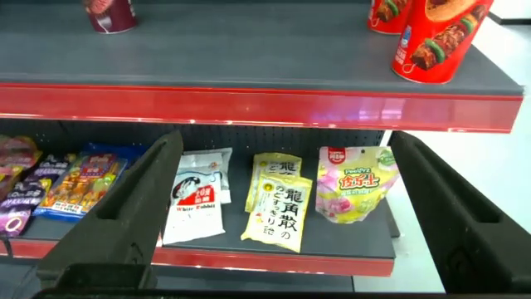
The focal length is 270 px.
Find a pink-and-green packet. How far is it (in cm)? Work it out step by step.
Pixel: (357, 183)
Opposite edges: (317, 185), (392, 185)
Size in the image = 392 - 317 = 75 px
True size: about 16.1 cm
Distance from the camera = focal length * true size / size in the image = 270 * 16.1 / 75 = 58.0 cm
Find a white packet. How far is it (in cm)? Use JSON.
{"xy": [195, 203], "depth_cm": 64.3}
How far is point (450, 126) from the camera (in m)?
0.295
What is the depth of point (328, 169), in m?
0.551
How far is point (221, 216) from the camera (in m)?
0.654
